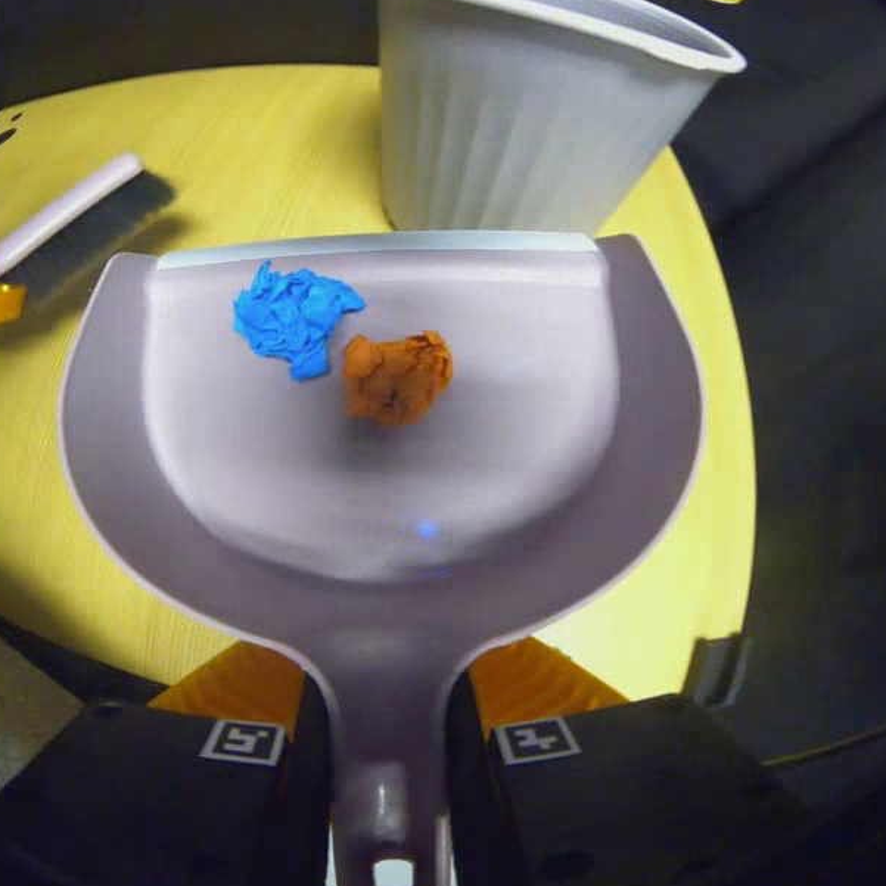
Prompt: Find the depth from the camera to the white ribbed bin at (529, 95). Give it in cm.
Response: 17.5 centimeters

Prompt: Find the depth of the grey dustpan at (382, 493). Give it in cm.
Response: 15.9 centimeters

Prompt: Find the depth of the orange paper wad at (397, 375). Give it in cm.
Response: 16.5 centimeters

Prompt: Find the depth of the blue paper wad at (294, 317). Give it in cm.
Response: 17.1 centimeters

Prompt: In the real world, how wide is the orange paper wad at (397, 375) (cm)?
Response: 3.8 centimeters

